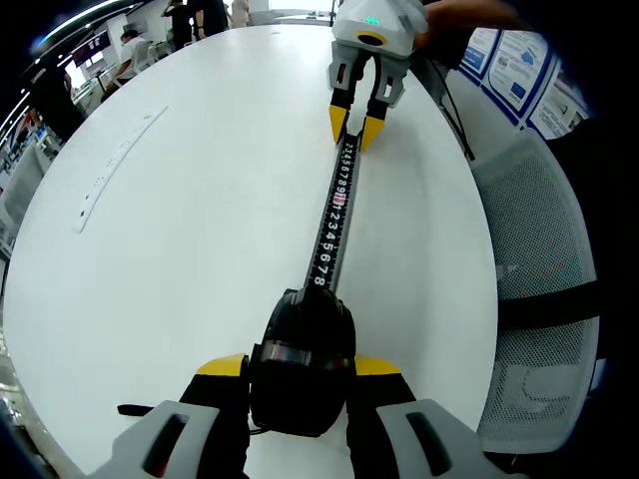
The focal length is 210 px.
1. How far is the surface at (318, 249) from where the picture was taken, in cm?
18.2 cm
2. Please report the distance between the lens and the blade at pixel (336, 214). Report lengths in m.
0.197 m
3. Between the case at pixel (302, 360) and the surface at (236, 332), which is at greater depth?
the surface at (236, 332)
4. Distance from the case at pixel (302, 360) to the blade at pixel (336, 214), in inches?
5.8 in
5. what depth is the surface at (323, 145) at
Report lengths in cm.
23.9 cm
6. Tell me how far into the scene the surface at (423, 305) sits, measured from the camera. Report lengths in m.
0.174 m
